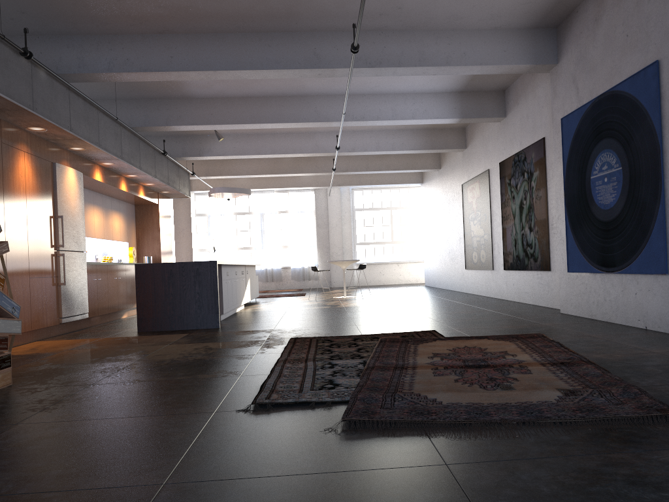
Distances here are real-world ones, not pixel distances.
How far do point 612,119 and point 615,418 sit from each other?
4752 millimetres

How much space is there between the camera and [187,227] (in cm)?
1889

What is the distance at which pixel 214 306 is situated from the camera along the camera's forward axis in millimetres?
8217

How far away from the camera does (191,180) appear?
19.0 metres

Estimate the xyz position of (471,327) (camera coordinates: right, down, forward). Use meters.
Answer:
(1.36, 0.77, 6.98)

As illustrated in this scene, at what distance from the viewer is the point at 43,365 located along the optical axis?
17.8ft

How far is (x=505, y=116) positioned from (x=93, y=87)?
7.31 metres

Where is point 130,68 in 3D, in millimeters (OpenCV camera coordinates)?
(-3000, -2557, 7601)

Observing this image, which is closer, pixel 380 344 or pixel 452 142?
pixel 380 344

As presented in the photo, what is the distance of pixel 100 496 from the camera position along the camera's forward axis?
6.98 ft

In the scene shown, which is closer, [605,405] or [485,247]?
[605,405]

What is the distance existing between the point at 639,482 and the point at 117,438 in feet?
7.70

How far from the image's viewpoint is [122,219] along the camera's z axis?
12630 millimetres

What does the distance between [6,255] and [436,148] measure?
9554mm

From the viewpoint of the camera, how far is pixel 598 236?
23.1ft

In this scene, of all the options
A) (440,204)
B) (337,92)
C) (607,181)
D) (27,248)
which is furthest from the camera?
(440,204)

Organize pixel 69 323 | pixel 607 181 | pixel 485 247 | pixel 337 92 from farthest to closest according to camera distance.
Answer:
1. pixel 485 247
2. pixel 337 92
3. pixel 69 323
4. pixel 607 181

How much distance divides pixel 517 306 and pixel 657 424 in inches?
281

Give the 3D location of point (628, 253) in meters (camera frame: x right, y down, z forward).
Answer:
(2.97, -0.11, 6.39)

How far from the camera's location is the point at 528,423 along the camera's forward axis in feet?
9.23

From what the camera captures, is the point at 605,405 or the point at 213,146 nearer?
the point at 605,405

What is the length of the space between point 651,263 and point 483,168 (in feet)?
22.4

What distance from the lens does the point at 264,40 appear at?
25.4ft
